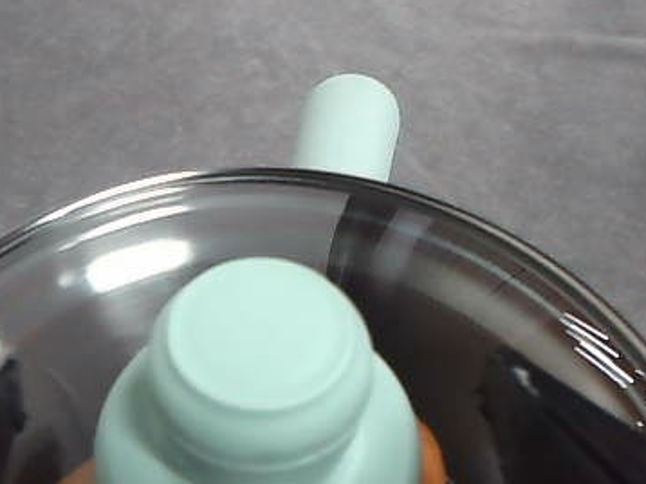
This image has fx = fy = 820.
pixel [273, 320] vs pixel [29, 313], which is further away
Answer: Pixel [29, 313].
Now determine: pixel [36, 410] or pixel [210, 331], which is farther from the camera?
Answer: Pixel [36, 410].
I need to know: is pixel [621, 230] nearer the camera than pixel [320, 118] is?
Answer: No.
